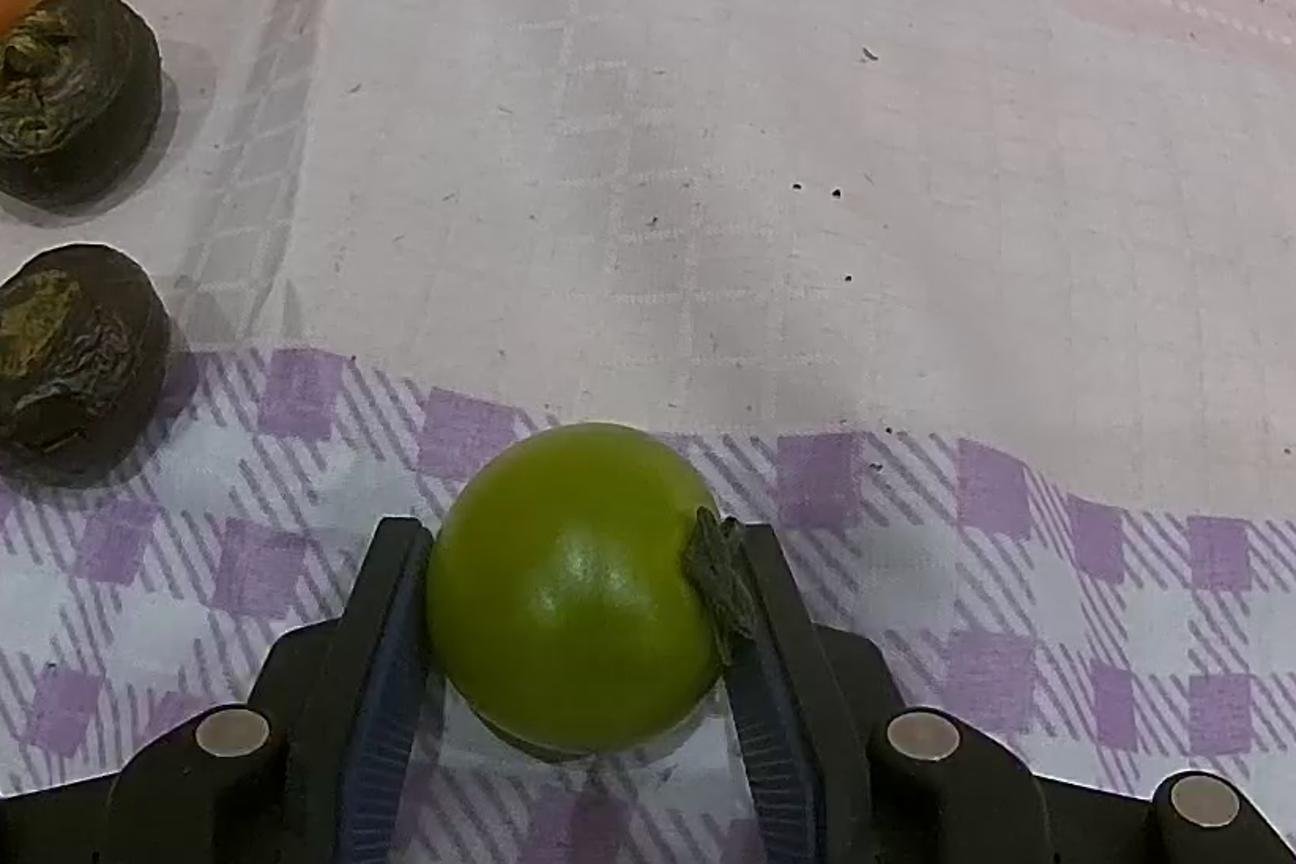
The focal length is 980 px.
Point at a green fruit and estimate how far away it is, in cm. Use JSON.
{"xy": [574, 590], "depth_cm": 9.3}
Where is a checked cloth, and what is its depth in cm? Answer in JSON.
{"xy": [1035, 212], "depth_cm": 15.7}
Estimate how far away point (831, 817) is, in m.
0.069
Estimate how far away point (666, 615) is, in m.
0.093
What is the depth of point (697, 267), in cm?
15.0
